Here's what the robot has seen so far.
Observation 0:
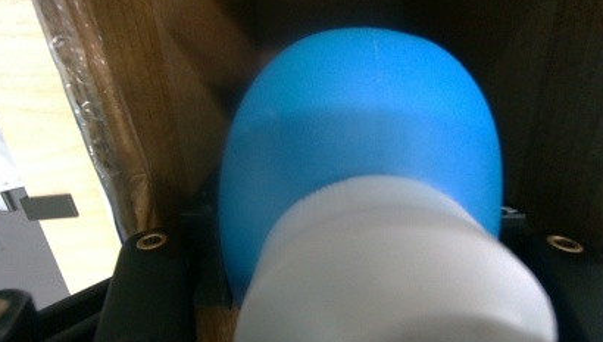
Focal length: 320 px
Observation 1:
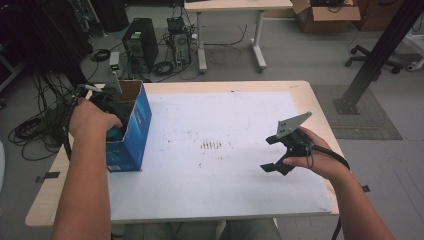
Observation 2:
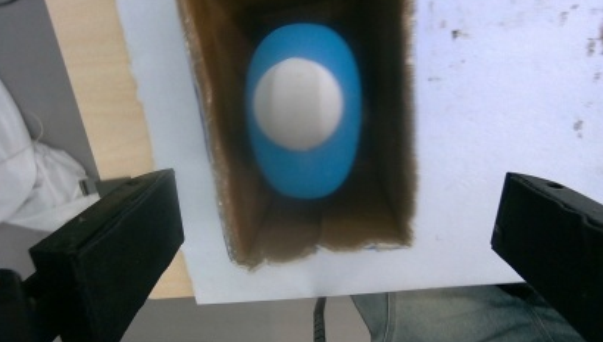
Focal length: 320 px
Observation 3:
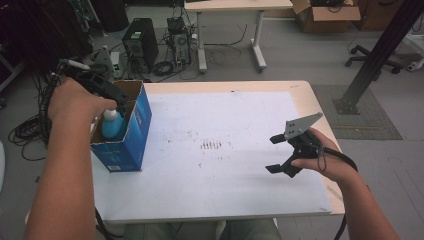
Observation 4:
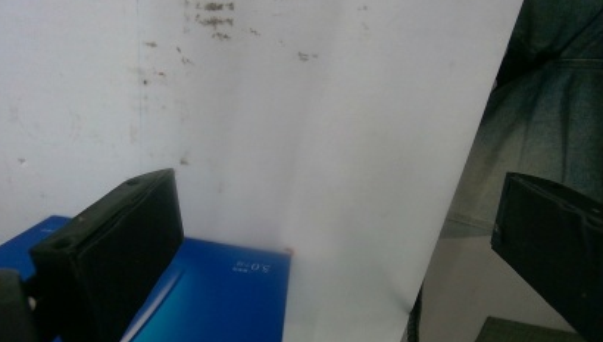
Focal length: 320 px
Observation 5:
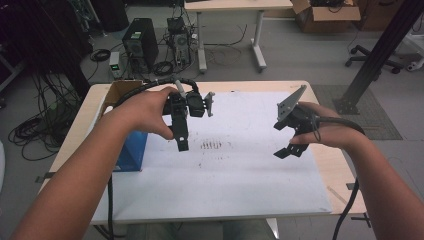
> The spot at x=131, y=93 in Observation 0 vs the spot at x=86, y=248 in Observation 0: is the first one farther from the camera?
no
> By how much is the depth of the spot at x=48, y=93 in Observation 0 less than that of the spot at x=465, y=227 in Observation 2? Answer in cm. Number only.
8
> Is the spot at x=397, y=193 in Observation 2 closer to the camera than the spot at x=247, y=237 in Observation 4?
yes
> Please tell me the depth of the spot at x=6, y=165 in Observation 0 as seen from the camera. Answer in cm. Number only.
29
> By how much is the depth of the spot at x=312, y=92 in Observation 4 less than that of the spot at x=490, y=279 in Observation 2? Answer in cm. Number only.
6
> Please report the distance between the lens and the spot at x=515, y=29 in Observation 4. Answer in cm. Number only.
42
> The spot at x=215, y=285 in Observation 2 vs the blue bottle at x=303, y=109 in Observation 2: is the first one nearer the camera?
no
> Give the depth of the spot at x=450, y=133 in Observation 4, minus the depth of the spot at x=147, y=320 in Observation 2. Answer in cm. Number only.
-87
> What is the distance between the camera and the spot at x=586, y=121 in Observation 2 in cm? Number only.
29
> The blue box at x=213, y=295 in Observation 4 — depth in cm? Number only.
26
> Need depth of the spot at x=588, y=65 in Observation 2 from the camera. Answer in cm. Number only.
28
